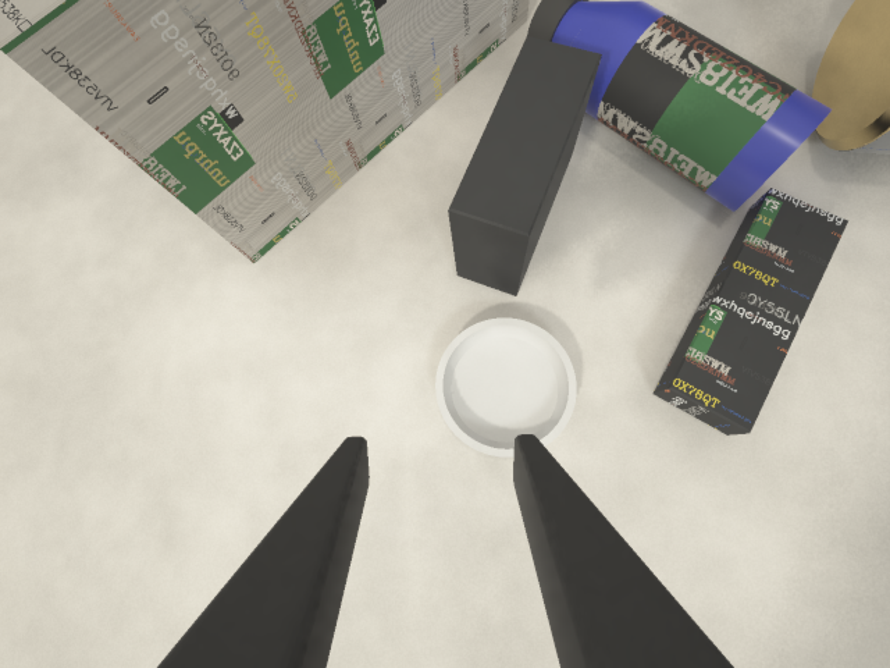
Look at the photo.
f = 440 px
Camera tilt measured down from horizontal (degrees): 74 degrees
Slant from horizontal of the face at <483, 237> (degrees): 90 degrees
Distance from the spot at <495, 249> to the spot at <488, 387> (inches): 2.4 in
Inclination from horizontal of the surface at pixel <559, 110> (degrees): 0 degrees
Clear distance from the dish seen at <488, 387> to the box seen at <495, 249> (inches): 0.5 in
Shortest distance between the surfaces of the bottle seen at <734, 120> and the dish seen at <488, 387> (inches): 3.7 in
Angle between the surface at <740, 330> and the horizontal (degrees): 0 degrees
